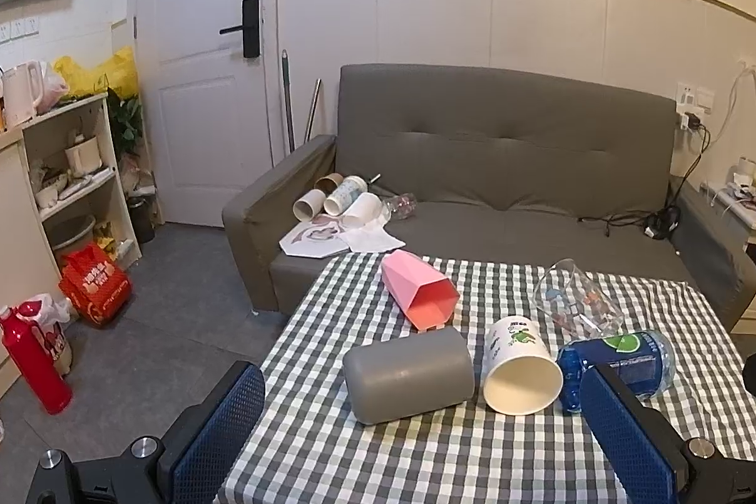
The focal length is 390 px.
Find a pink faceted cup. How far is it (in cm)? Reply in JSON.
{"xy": [418, 288], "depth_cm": 42.6}
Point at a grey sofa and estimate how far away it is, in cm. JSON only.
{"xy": [499, 179], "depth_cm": 122.5}
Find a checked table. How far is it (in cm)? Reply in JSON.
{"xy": [436, 473], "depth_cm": 28.2}
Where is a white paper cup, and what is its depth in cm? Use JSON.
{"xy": [521, 373], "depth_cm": 32.6}
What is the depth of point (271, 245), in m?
1.01
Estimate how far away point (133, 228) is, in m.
1.46
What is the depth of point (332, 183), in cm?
123.1
